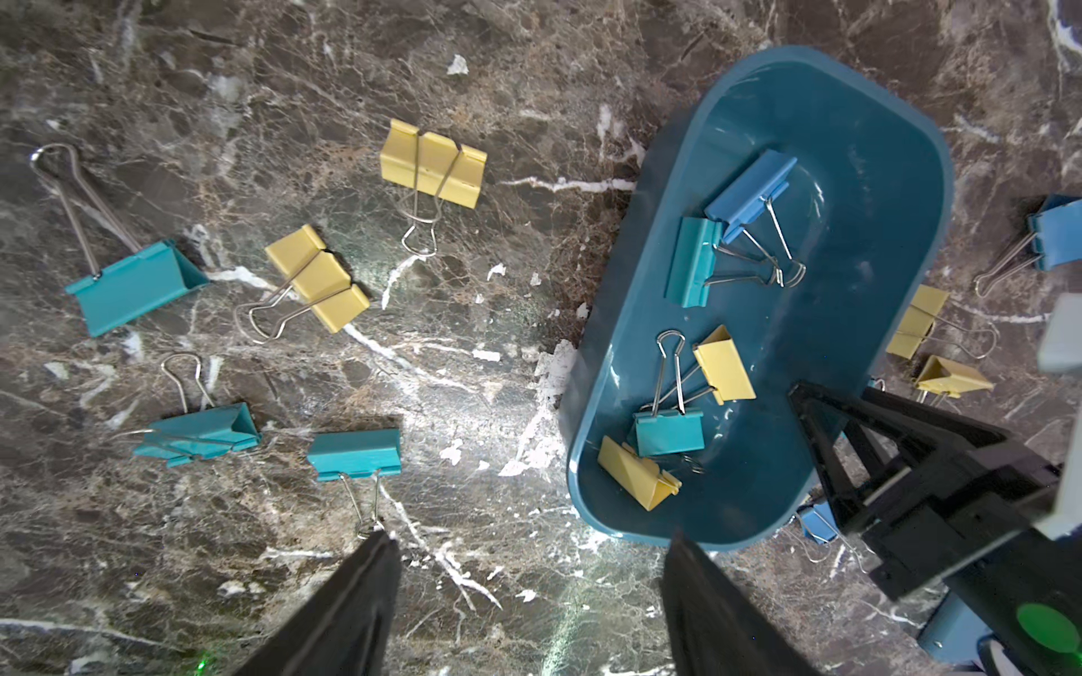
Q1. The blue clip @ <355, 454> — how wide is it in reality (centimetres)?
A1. Just about 2.7 cm.

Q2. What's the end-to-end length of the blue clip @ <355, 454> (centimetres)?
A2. Around 5.2 cm long.

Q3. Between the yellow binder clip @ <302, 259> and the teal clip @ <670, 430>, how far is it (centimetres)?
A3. About 24.6 cm.

